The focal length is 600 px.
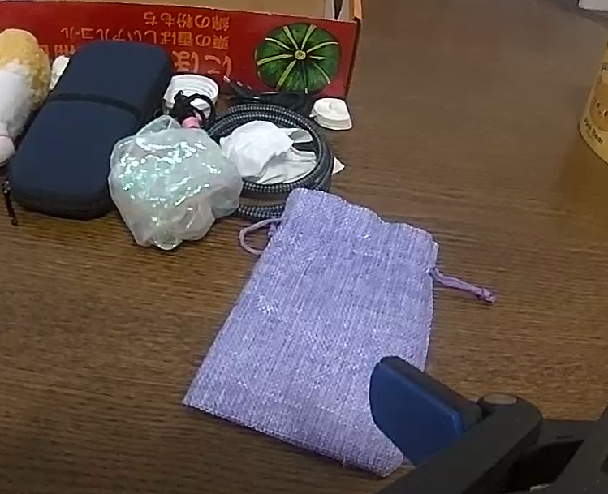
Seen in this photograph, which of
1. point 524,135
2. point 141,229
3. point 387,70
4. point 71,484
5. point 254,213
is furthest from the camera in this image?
point 387,70

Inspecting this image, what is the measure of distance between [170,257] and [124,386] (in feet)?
0.27

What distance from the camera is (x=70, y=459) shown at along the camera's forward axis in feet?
0.75

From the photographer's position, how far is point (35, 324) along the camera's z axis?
272 millimetres

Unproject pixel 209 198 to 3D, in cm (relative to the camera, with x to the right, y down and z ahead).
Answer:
(-4.6, -2.4, 29.5)

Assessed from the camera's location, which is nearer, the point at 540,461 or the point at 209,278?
the point at 540,461

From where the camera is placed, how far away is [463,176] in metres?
0.40

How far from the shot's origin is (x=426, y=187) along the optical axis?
15.10 inches

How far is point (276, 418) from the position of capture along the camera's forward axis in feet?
0.83

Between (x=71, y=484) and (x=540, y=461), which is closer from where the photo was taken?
(x=540, y=461)

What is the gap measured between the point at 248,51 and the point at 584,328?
28.0cm

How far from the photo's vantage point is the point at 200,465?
239 mm

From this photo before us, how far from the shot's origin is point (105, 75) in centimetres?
35.5

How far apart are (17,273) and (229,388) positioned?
0.13m

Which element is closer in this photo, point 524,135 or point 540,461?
point 540,461

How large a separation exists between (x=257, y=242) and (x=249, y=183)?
35mm

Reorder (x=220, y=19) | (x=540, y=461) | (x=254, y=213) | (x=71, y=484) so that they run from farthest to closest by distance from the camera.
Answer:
(x=220, y=19), (x=254, y=213), (x=71, y=484), (x=540, y=461)

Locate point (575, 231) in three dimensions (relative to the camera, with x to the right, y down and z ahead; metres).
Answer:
(0.183, -0.008, 0.374)

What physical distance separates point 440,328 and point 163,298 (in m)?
0.14

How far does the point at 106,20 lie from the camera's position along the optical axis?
38.0cm

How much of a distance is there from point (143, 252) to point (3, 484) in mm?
144

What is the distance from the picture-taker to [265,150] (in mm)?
339

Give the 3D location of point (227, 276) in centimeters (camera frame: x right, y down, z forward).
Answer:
(-3.9, 1.5, 31.2)
